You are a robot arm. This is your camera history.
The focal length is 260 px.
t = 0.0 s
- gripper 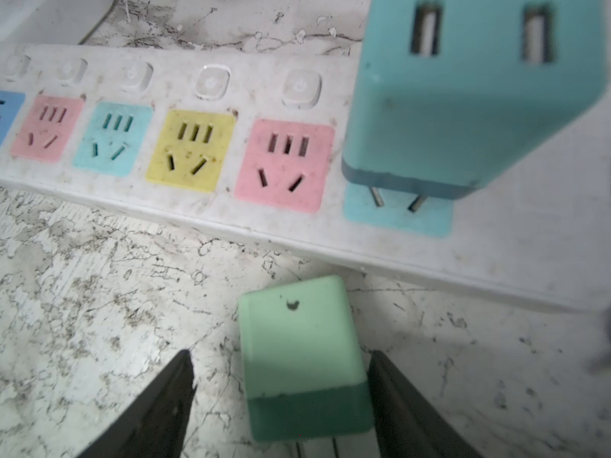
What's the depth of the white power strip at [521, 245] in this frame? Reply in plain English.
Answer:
The camera is separated from the white power strip at [521, 245] by 8.4 centimeters.
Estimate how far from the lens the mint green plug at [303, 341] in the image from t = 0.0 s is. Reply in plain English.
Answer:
From where the picture was taken, the mint green plug at [303, 341] in the image from t = 0.0 s is about 8.6 centimeters away.
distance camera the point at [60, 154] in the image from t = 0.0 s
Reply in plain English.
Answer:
The camera is separated from the point at [60, 154] in the image from t = 0.0 s by 11.5 centimeters.
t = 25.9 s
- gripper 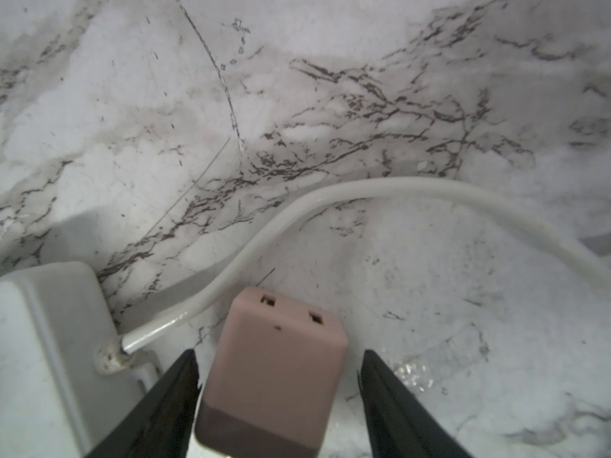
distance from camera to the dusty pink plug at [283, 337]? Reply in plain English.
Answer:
From the look of it, the dusty pink plug at [283, 337] is 8.2 centimeters from the camera.
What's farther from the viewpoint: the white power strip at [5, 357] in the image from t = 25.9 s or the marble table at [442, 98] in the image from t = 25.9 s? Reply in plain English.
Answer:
Measured from the camera, the farther of the white power strip at [5, 357] in the image from t = 25.9 s and the marble table at [442, 98] in the image from t = 25.9 s is the marble table.
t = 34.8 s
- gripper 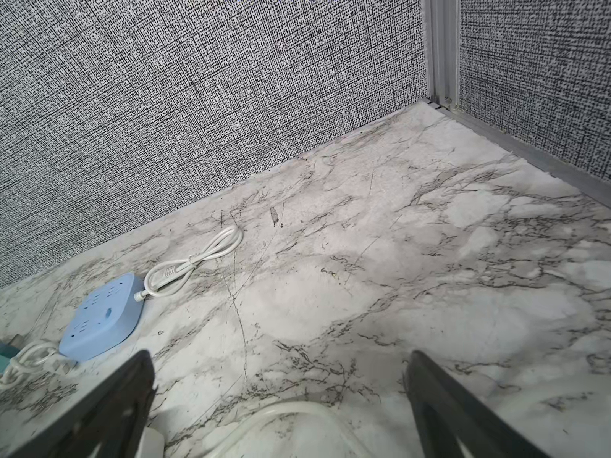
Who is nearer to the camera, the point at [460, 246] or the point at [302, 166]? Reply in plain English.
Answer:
In this photo, of the point at [460, 246] and the point at [302, 166], the one closer to the camera is the point at [460, 246].
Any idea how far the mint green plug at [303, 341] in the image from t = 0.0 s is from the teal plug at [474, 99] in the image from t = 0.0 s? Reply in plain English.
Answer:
Going straight from the mint green plug at [303, 341] in the image from t = 0.0 s to the teal plug at [474, 99] in the image from t = 0.0 s covers 7.5 centimeters.
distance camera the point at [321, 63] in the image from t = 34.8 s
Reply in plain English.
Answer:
Along the camera's viewing axis, the point at [321, 63] in the image from t = 34.8 s is 41.2 centimeters out.
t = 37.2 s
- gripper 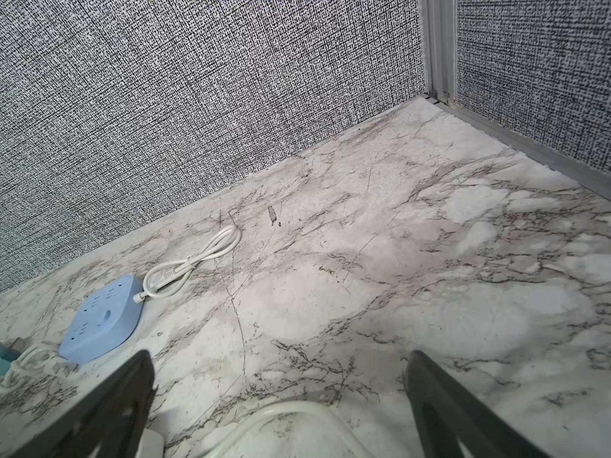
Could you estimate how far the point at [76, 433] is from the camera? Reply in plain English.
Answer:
In this image, the depth of the point at [76, 433] is roughly 5.8 centimeters.
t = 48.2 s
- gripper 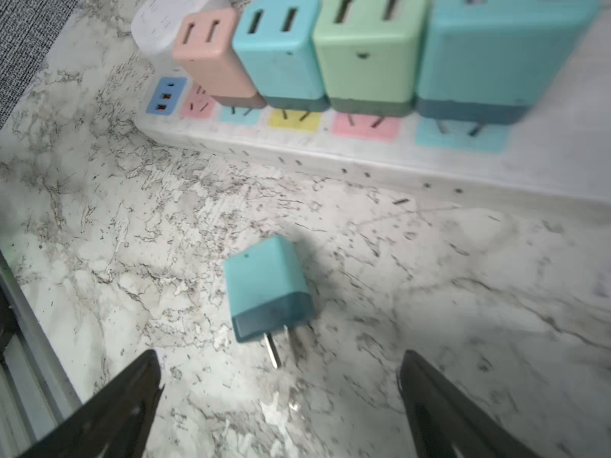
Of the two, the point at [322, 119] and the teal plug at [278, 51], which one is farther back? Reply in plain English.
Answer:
Between the point at [322, 119] and the teal plug at [278, 51], the object deeper in the scene is the point at [322, 119].
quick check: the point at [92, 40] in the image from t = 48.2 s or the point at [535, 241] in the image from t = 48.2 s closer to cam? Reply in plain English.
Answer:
Of the point at [92, 40] in the image from t = 48.2 s and the point at [535, 241] in the image from t = 48.2 s, nearest the camera position is the point at [535, 241] in the image from t = 48.2 s.
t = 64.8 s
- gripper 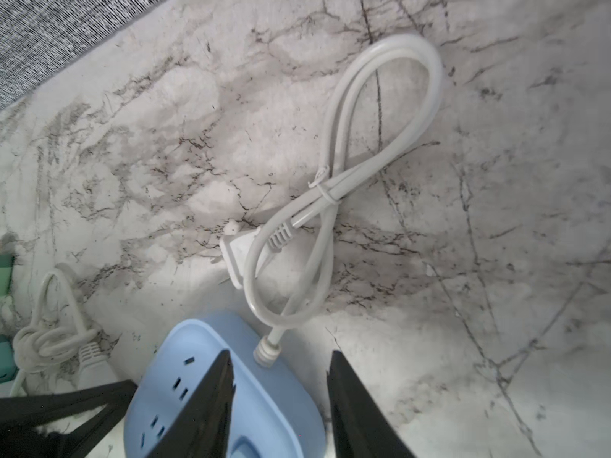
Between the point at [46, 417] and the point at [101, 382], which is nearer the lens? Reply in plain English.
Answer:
From the camera's viewpoint, the closer of the point at [101, 382] and the point at [46, 417] is the point at [46, 417].
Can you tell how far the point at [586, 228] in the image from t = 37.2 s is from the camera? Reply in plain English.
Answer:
The range from the camera to the point at [586, 228] in the image from t = 37.2 s is 21.9 centimeters.
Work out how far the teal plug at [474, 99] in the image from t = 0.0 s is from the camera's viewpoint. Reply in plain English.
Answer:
Seen from the camera, the teal plug at [474, 99] in the image from t = 0.0 s lies at a depth of 4.8 centimeters.
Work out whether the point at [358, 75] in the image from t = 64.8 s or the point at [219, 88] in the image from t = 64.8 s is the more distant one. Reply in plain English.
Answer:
In terms of distance to the camera, between the point at [358, 75] in the image from t = 64.8 s and the point at [219, 88] in the image from t = 64.8 s the larger belongs to the point at [219, 88] in the image from t = 64.8 s.
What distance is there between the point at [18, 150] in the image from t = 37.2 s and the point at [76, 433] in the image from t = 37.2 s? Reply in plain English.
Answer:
The distance from the point at [18, 150] in the image from t = 37.2 s to the point at [76, 433] in the image from t = 37.2 s is 61.9 centimeters.
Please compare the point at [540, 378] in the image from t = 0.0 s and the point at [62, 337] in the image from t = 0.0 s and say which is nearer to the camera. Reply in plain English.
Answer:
Of the point at [62, 337] in the image from t = 0.0 s and the point at [540, 378] in the image from t = 0.0 s, the one nearer the lens is the point at [540, 378] in the image from t = 0.0 s.
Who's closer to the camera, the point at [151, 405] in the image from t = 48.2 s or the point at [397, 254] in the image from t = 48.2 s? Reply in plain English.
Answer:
Measured from the camera, the closer of the point at [151, 405] in the image from t = 48.2 s and the point at [397, 254] in the image from t = 48.2 s is the point at [151, 405] in the image from t = 48.2 s.
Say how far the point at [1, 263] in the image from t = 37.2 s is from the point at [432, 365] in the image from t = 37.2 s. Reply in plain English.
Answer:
From the point at [1, 263] in the image from t = 37.2 s to the point at [432, 365] in the image from t = 37.2 s it is 90.2 centimeters.
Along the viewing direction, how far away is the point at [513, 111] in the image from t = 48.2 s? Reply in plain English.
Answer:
In camera coordinates, the point at [513, 111] in the image from t = 48.2 s has a depth of 10.7 centimeters.
